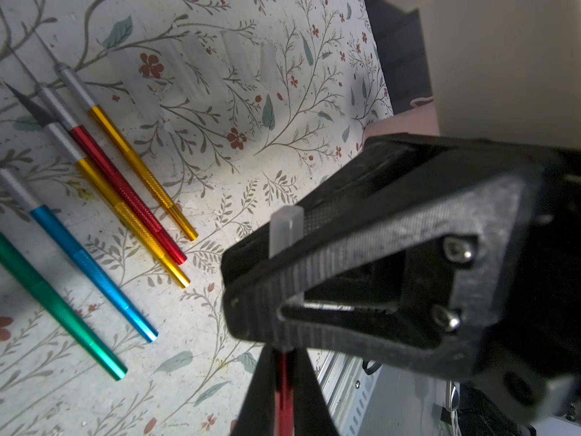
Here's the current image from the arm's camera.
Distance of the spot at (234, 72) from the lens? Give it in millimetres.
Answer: Depth: 209 mm.
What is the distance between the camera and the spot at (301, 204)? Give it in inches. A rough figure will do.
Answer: Close to 3 in.
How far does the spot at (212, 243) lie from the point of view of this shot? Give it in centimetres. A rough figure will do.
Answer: 19 cm from the camera.
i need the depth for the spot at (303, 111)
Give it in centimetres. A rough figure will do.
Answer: I'd estimate 28 cm.
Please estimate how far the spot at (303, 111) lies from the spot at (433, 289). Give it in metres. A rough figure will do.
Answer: 0.25 m or so.
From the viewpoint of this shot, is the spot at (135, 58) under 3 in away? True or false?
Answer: false
